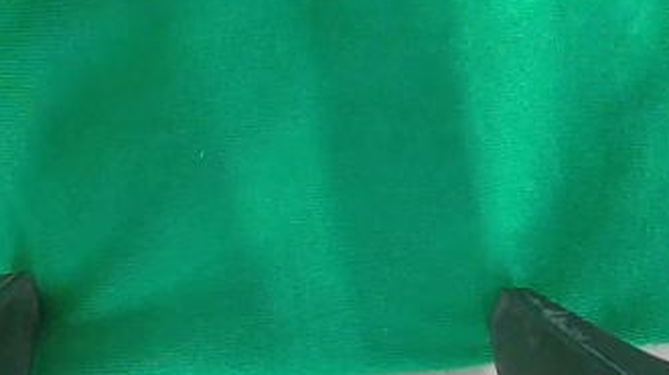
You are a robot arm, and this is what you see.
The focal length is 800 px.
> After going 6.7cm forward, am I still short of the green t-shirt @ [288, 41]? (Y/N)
N
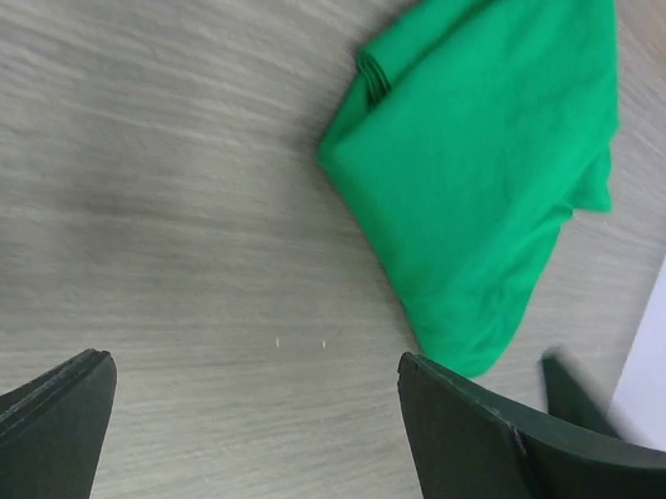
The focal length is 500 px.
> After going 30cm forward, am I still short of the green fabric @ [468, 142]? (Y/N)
N
